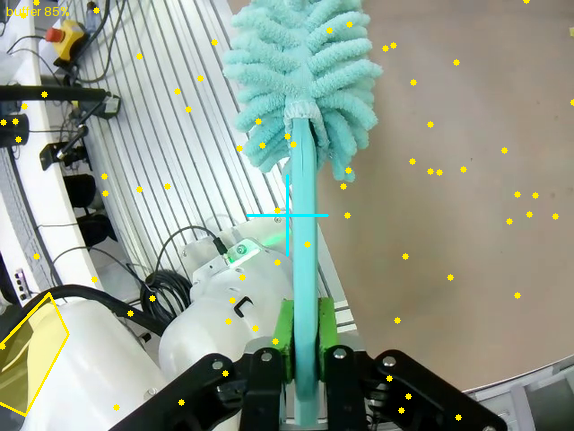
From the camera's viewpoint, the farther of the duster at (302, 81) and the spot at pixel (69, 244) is the spot at pixel (69, 244).
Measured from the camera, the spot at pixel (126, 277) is 0.68 m away.
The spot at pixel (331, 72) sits 0.12 m from the camera.
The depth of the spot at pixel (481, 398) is 1.18 m.
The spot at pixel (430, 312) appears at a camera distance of 0.34 m.
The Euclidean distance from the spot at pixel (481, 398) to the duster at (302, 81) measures 1.67 m.
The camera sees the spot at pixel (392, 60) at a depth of 0.29 m.
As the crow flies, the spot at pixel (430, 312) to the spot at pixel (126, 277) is 0.63 m.
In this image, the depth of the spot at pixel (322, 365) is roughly 0.11 m.
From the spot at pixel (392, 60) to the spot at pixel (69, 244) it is 0.69 m.
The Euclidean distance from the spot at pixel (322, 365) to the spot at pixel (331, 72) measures 0.11 m.
